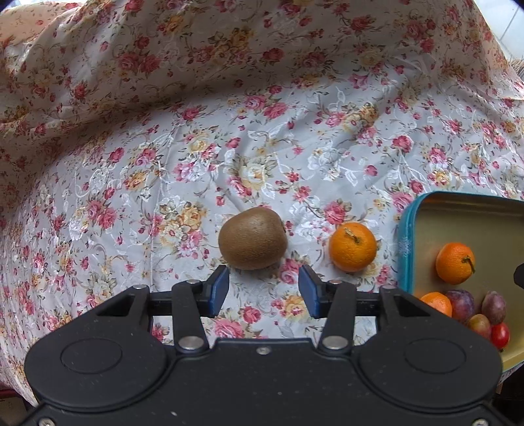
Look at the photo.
For the gold tray at 465,216 to end up horizontally centred in the image, which way sideways does it need to move? Answer in JSON.
Answer: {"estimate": "left"}
Compared with the floral cloth at 262,115, which side is the gold tray at 465,216 on in the image, left or right? Answer in JSON.
Answer: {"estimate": "right"}
In the frame, is the gold tray at 465,216 to the right or to the left of the orange at 352,246? Answer in JSON.
Answer: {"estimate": "right"}
Please say whether the brown kiwi appears left or right of the orange at 352,246 in the photo. Answer in JSON.
Answer: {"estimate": "left"}
To bring the floral cloth at 262,115 over to the gold tray at 465,216, does the robot need to move it down or up in the image? Answer in JSON.
Answer: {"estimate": "down"}
